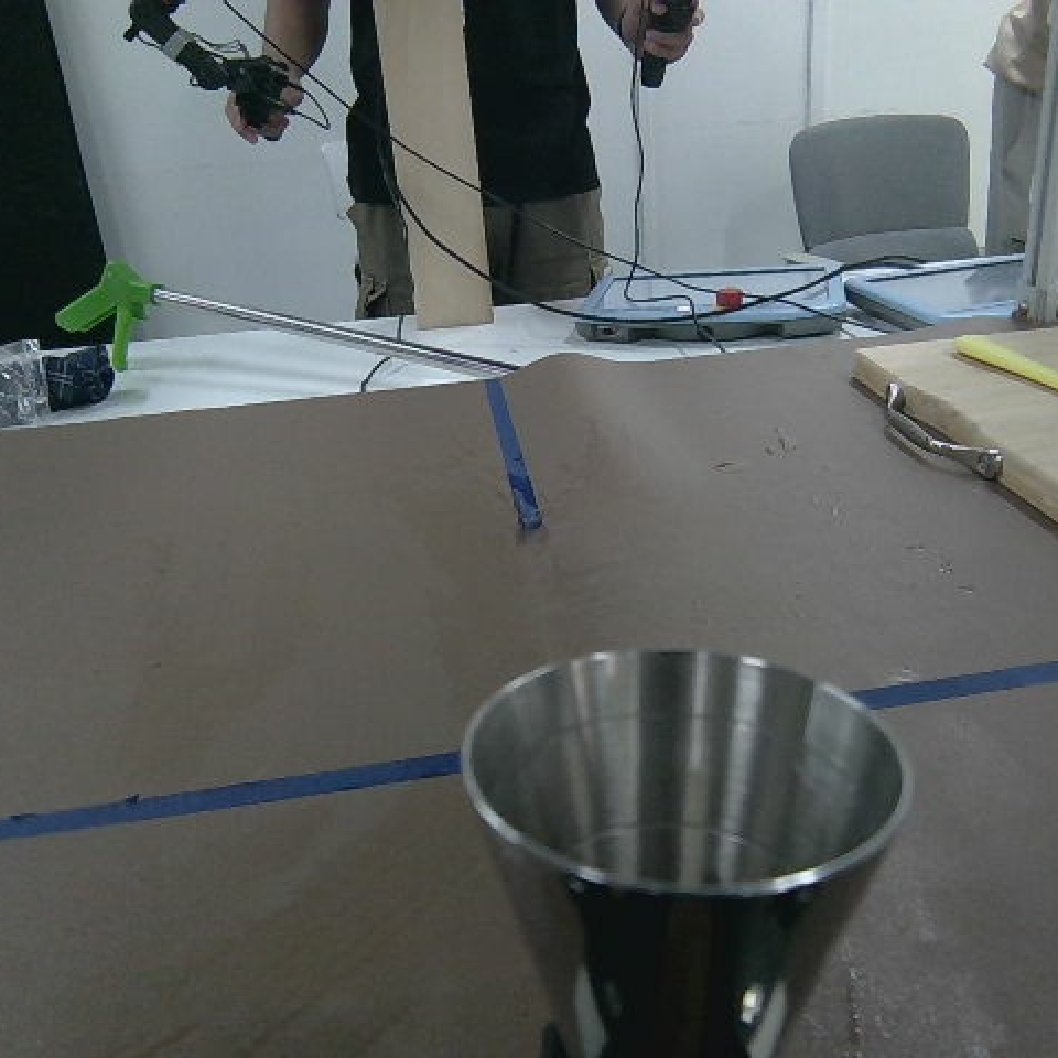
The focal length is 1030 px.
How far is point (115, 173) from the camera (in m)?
2.26
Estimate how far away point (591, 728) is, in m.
0.22
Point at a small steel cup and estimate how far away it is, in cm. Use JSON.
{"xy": [686, 825], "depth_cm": 21.3}
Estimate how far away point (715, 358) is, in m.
0.68
